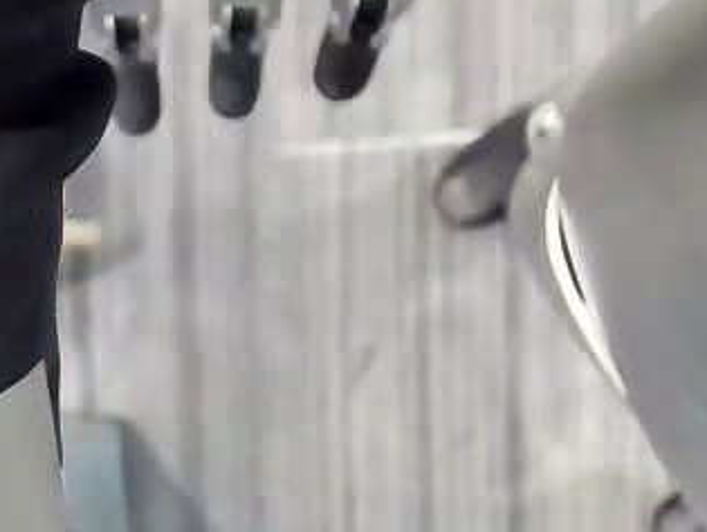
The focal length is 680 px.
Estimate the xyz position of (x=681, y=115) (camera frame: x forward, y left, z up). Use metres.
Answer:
(0.153, -0.067, 0.032)

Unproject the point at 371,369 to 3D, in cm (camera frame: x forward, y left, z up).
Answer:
(65.8, -1.4, -9.6)

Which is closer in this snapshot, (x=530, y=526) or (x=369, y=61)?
(x=369, y=61)

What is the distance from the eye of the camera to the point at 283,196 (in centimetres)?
65.0

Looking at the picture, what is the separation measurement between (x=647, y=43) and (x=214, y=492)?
2.116ft

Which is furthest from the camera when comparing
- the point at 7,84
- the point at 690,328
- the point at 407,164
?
the point at 407,164

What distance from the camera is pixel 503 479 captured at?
64.9 cm

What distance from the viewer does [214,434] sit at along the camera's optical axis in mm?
701

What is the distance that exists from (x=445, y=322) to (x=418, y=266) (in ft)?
0.180

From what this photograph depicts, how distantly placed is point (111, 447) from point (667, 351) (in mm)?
557

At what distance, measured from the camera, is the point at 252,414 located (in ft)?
2.258

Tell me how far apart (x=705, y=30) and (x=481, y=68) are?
1.539 ft

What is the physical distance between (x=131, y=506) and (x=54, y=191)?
73.7 cm

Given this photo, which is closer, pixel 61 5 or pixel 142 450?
pixel 61 5

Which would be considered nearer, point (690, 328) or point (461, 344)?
point (690, 328)

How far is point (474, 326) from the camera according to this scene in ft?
2.081

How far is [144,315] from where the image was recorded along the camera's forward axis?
27.15 inches

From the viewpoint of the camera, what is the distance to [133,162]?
66.2cm

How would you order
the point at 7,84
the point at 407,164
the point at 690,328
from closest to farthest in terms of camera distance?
the point at 7,84, the point at 690,328, the point at 407,164

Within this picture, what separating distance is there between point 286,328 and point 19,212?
62.0 centimetres

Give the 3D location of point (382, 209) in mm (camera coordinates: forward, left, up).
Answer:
(635, -25, 52)

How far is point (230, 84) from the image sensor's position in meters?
0.171

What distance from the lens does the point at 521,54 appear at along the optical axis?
1.954ft
